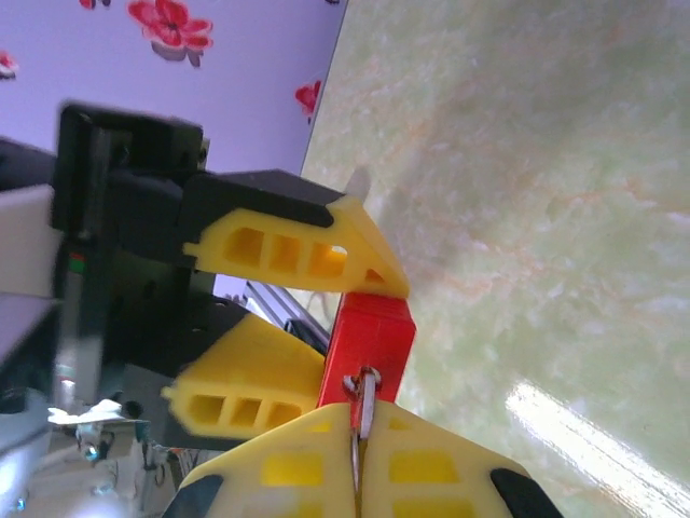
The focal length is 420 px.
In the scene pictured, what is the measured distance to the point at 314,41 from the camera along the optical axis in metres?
0.735

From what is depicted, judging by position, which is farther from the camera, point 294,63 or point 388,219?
point 294,63

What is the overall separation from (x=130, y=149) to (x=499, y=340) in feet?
1.059

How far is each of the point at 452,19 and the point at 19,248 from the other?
1.559ft

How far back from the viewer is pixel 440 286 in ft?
1.380

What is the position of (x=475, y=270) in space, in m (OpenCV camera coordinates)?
(0.118, 0.010, 0.388)

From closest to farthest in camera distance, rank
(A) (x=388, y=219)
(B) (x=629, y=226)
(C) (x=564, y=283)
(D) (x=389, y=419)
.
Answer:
(D) (x=389, y=419) → (B) (x=629, y=226) → (C) (x=564, y=283) → (A) (x=388, y=219)

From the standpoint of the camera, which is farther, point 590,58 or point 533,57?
point 533,57

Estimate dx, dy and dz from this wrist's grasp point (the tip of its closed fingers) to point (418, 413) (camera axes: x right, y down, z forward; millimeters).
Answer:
(70, 119, 331)

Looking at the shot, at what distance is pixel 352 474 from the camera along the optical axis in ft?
0.213

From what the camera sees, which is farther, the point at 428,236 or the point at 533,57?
the point at 428,236

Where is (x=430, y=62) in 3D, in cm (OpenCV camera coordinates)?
(9.3, -22.3, 47.1)

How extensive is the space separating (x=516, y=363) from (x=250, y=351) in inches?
10.57

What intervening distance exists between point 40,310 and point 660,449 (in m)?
0.330

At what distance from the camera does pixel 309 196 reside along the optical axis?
116 mm

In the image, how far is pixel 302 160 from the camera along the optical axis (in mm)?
800

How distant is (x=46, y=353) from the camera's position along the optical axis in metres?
0.121

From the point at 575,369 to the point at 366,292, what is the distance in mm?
253

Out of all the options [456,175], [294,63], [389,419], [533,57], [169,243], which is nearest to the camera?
[389,419]

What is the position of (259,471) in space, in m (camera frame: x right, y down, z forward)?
(-0.014, 0.034, 0.067)

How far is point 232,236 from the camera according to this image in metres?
0.112

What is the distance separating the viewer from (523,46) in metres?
0.373

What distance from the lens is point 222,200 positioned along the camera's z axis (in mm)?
107

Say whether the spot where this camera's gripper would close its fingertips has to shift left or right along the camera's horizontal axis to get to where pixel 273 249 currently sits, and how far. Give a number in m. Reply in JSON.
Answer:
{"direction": "left", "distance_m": 0.022}

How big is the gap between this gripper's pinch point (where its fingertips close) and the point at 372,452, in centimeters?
2.4

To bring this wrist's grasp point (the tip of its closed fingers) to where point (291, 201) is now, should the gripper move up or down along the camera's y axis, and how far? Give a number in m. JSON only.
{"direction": "up", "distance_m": 0.052}

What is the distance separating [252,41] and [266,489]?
751mm
